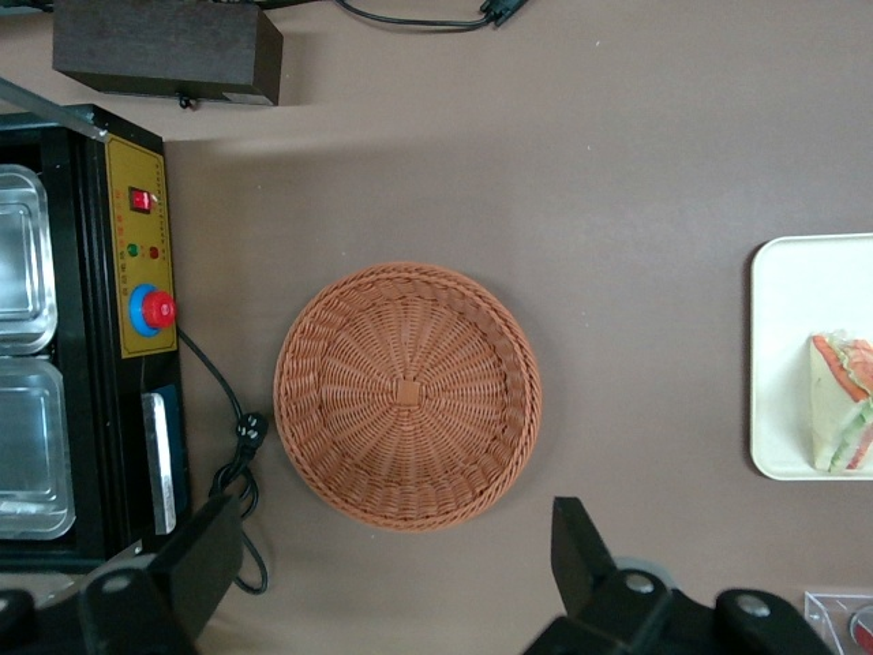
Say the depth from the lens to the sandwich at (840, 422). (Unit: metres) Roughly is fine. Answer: 0.51 metres
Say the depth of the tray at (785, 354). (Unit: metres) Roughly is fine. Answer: 0.58 metres
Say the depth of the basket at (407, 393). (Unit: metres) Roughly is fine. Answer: 0.61 metres
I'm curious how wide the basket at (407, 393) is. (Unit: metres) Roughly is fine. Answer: 0.29 metres
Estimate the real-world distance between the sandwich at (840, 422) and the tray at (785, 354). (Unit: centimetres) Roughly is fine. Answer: 9 centimetres
